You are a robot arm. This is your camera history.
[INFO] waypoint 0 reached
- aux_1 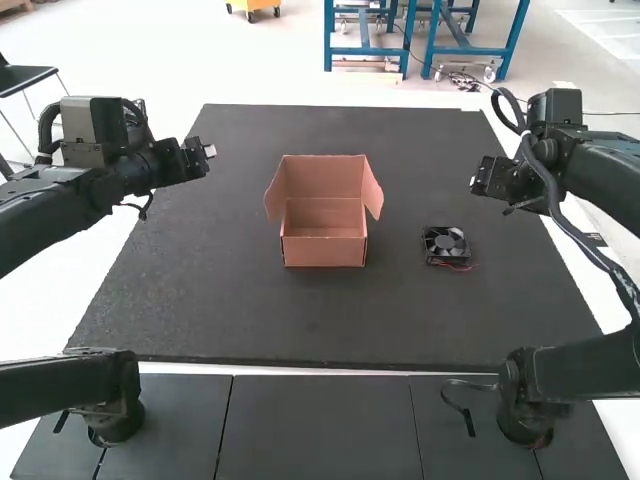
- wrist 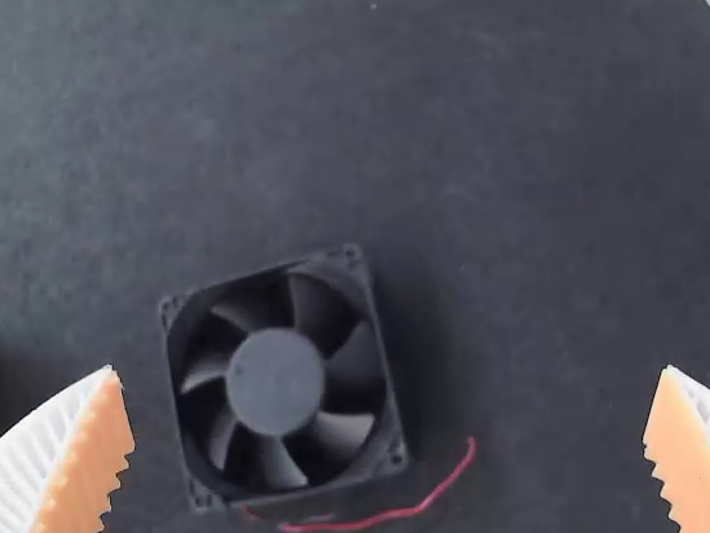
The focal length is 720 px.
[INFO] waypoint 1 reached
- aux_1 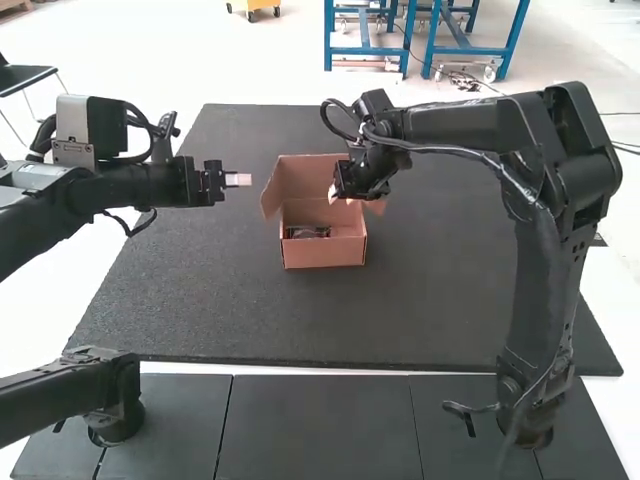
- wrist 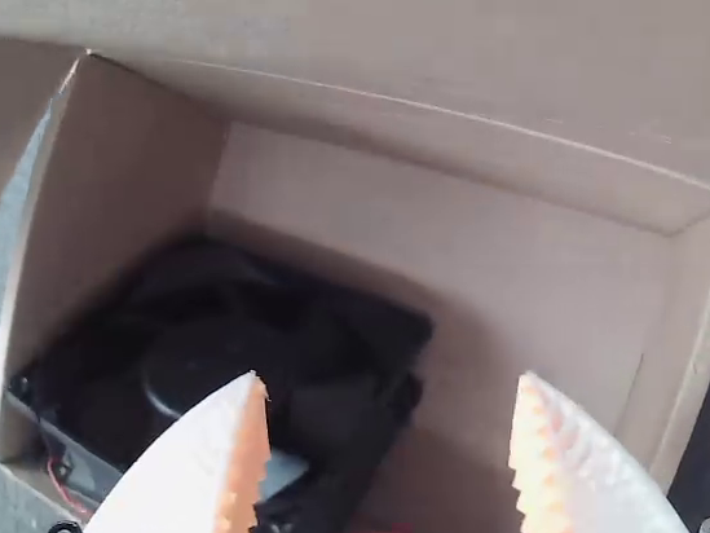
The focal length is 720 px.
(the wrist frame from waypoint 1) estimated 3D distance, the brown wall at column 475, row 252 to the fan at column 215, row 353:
8.9 centimetres.
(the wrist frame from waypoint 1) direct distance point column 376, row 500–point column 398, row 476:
1.2 centimetres.
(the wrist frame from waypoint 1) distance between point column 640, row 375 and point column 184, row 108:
17.2 centimetres.
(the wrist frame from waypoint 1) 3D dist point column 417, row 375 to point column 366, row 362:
3.1 centimetres.
